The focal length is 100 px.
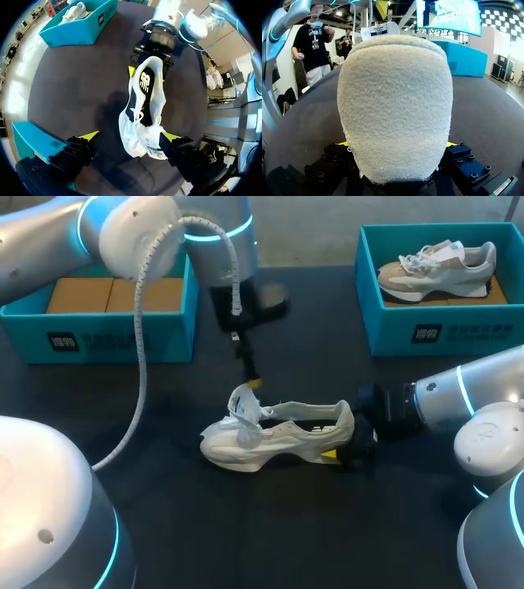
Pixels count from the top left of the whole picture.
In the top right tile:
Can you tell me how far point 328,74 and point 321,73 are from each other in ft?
1.81

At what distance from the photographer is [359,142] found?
0.05 metres

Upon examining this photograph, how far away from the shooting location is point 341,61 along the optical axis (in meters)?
3.69

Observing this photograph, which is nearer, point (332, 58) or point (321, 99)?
point (321, 99)

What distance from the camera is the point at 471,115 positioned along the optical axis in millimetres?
155

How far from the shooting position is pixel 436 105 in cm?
4.8

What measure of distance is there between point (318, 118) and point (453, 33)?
5.25 metres

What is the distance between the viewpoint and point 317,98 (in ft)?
0.86

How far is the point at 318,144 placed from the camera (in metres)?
0.12

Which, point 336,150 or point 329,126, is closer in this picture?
point 336,150

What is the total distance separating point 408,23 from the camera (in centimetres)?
432.6

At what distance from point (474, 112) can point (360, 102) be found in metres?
0.23

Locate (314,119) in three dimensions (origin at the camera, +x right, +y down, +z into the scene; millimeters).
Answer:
(-185, 47, 174)

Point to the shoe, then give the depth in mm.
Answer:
(394, 105), 47 mm

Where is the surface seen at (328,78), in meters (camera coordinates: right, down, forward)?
(-0.356, -0.114, 0.450)

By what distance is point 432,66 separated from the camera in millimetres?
45

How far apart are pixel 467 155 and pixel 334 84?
1.421 ft

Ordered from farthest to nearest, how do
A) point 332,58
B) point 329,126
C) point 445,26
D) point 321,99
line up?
point 332,58 → point 445,26 → point 321,99 → point 329,126
